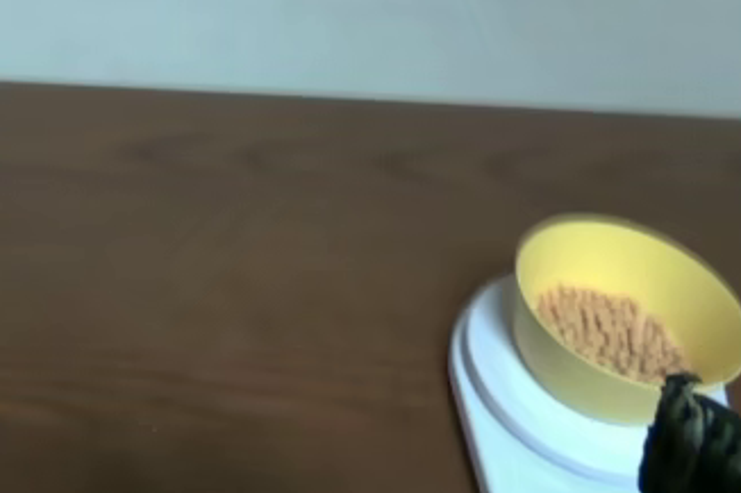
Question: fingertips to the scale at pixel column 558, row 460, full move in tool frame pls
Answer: right by 12.3 cm, then down by 21.2 cm, then forward by 19.1 cm

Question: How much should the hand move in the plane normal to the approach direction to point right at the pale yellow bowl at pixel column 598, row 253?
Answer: right by 17.0 cm, then down by 15.9 cm

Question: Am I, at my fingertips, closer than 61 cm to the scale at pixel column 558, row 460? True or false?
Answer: true

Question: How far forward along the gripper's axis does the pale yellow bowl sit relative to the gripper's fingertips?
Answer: about 29.7 cm

